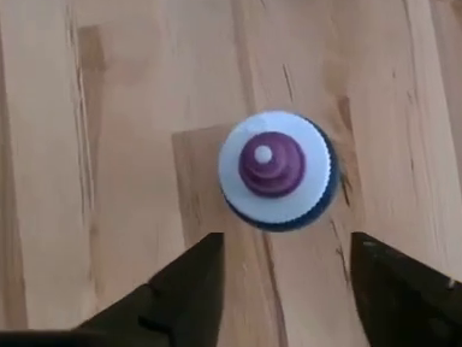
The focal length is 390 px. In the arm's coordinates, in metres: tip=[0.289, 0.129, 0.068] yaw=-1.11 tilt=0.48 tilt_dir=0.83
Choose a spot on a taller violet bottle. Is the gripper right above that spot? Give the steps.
Taller violet bottle: at (276, 170)
Where the gripper would land: (306, 233)
Error right in the picture ≈ -0.001 m
Error up in the picture ≈ 0.018 m
Picture right, in the arm's axes = (cos(yaw), sin(yaw)) = (cos(-1.11), sin(-1.11)) = (0.445, -0.896)
Picture up, in the arm's axes = (-sin(yaw), cos(yaw)) = (0.896, 0.445)
Move = error right × picture right + error up × picture up = -0.001 × (0.445, -0.896) + 0.018 × (0.896, 0.445) = (0.016, 0.009) m
New position = tip + move = (0.289, 0.129) + (0.016, 0.009) = (0.305, 0.138) m
Length of the move = √(0.016² + 0.009²) = 0.018 m
Lined up (within 0.02 m)? 0.018 < 0.02, so yes
